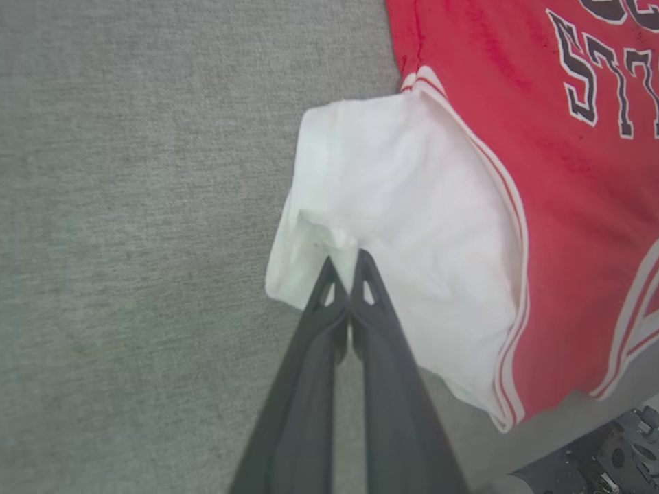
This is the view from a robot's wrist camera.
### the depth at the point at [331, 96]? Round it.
14 cm

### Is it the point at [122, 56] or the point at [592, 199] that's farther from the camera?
The point at [592, 199]

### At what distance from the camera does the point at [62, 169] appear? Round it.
12 cm

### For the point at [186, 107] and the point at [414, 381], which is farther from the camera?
The point at [186, 107]

